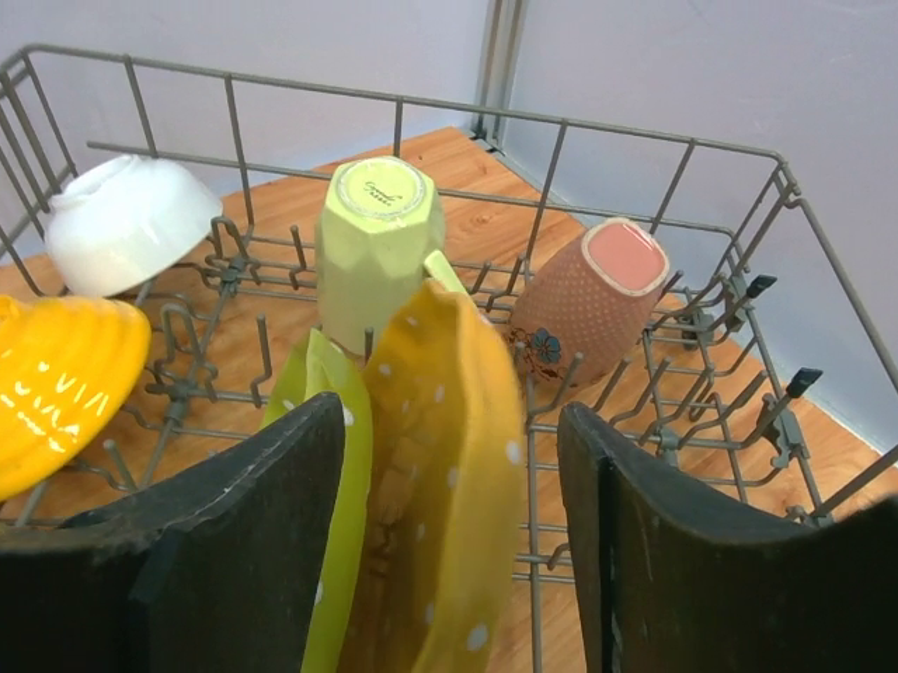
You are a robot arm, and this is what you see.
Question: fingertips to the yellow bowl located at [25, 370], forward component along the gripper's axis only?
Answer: 3.3 in.

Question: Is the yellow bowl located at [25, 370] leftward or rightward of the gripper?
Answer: Left.

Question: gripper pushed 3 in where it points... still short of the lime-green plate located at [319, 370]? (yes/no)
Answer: No.

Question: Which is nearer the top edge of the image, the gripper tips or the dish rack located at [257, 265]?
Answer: The dish rack located at [257, 265].

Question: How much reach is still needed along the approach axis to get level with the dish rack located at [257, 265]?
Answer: 9.6 in.

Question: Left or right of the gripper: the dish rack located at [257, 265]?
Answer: Left.

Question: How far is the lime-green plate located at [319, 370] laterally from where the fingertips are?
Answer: Left 1.8 in.

